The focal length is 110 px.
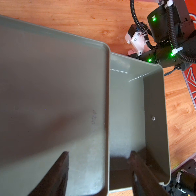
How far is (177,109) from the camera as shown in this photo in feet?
1.64

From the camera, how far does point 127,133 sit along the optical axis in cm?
22.8

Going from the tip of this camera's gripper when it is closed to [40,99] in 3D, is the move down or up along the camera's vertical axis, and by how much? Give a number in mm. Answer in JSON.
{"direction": "up", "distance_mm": 47}

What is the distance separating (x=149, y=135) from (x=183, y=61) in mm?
167

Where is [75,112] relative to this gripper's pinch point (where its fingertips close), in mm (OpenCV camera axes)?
(-29, -30, 47)

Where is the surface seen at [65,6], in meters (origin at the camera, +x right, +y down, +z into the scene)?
(-0.118, -0.313, 0.393)

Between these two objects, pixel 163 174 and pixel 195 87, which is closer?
pixel 163 174

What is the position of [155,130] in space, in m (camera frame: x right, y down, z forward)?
(0.117, 0.061, 0.223)

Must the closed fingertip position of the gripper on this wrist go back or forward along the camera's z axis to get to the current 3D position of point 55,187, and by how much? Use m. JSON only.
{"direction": "back", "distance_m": 0.026}

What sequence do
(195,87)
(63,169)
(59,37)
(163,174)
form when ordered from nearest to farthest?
(63,169) < (59,37) < (163,174) < (195,87)

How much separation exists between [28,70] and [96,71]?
0.283 ft

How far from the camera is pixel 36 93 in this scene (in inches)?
5.21

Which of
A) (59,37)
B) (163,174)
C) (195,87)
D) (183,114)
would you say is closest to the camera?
(59,37)

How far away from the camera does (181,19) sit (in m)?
0.21

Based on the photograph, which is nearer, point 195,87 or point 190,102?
point 190,102

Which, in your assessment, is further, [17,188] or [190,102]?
[190,102]

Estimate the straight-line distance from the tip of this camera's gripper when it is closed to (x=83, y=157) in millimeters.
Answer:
51

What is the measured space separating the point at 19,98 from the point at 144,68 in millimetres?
219

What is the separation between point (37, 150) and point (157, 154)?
21.1cm

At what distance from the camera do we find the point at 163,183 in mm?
179

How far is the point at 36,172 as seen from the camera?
0.12m

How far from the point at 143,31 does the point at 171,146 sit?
42.9cm

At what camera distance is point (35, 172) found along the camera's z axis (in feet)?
0.40

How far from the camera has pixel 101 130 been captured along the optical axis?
5.92 inches

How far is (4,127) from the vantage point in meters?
0.12

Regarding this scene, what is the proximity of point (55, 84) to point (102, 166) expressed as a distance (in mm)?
116

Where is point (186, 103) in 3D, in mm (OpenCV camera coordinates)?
(426, 24, 525)
